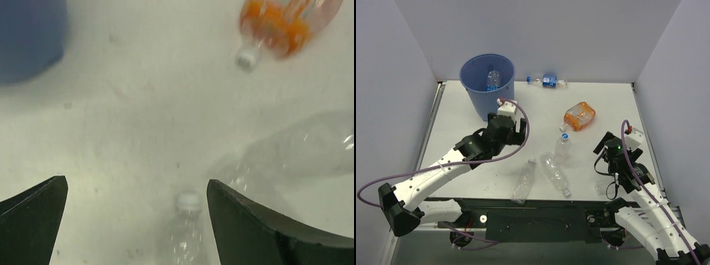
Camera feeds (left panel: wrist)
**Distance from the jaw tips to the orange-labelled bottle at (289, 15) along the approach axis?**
318 mm.

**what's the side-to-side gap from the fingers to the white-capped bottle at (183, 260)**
Right: 59 mm.

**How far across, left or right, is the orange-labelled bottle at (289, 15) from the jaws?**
Right: 209 mm.

